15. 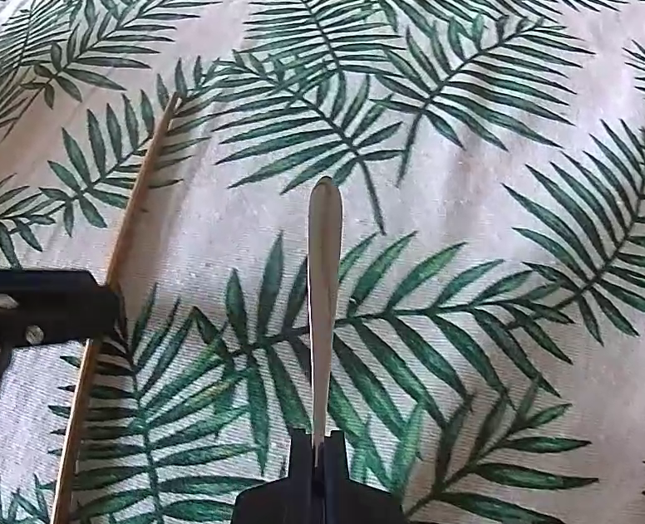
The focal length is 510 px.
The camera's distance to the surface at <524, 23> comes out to 24.0 centimetres.
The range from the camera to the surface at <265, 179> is 19.6 centimetres.
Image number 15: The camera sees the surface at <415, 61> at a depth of 22.7 centimetres.
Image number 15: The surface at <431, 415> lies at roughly 14.6 centimetres from the camera.
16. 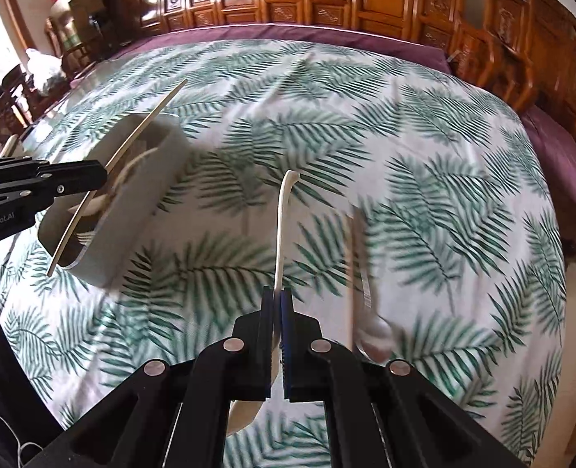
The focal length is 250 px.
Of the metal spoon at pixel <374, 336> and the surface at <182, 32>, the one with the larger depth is the surface at <182, 32>.
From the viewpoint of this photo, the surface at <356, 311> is 19.2 centimetres away.
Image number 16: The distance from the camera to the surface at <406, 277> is 20.2 centimetres.
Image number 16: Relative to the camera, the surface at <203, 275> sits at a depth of 21.3 centimetres.
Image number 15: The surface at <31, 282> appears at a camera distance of 13.4 centimetres.
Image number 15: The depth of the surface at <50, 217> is 19.9 centimetres.
